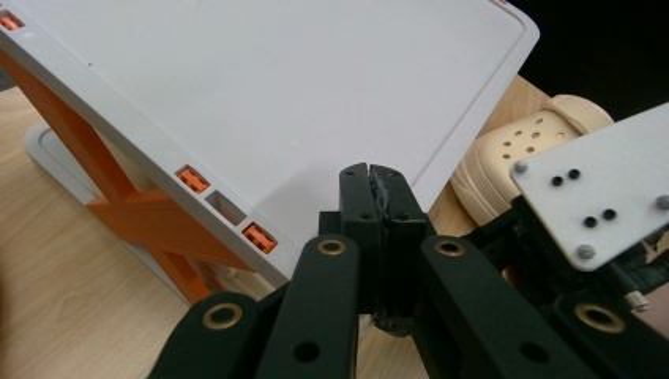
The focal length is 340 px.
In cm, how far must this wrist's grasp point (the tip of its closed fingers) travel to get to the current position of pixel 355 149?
2.4

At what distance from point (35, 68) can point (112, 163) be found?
1.75 inches

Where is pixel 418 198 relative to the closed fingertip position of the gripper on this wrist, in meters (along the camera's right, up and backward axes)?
(0.020, -0.001, -0.010)

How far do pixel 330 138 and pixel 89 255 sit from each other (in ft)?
0.696

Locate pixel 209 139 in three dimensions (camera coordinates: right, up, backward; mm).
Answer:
(-41, 16, -112)

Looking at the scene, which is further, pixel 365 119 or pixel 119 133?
pixel 365 119

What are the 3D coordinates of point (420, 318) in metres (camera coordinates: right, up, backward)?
(0.019, -0.029, -0.076)

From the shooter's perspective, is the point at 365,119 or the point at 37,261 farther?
the point at 37,261

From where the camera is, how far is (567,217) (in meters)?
0.137

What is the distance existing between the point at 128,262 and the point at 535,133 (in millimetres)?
378

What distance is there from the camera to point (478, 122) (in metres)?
0.154

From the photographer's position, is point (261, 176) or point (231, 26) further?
point (231, 26)

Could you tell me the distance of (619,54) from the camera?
54.2 cm

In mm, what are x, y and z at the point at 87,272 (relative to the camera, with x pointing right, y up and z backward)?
(-168, -56, -231)

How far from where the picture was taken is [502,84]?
0.177 metres

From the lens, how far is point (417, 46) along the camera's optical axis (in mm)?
175

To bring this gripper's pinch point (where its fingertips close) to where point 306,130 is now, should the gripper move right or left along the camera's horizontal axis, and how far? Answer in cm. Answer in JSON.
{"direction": "left", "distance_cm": 2.0}

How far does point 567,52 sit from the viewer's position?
587 mm

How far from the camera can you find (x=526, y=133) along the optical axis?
34.3cm

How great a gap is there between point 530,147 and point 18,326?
0.422 metres

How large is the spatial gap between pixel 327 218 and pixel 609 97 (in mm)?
693

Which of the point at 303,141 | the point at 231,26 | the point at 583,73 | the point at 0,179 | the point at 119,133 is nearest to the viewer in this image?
the point at 119,133

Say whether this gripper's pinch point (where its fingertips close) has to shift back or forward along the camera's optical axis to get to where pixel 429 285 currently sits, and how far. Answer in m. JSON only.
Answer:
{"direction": "back", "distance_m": 0.044}

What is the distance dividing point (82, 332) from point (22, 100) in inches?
8.12

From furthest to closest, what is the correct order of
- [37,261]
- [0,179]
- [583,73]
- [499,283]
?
[583,73] > [0,179] > [37,261] > [499,283]

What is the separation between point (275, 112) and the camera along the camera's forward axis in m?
0.127

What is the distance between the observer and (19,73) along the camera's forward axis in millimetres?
129
